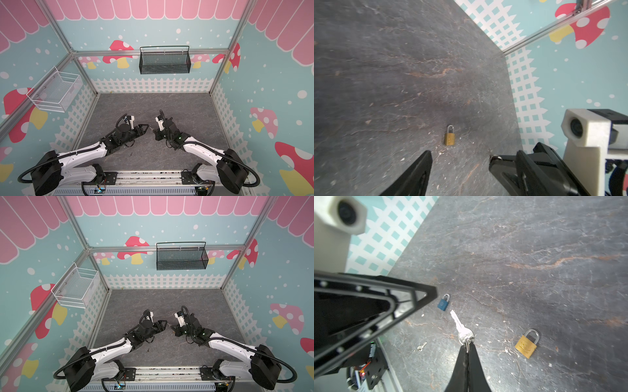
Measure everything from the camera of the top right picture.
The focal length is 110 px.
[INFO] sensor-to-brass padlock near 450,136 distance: 25.0 cm
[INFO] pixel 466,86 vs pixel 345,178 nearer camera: Pixel 345,178
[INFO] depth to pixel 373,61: 18.3 cm
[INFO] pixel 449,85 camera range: 30.2 cm
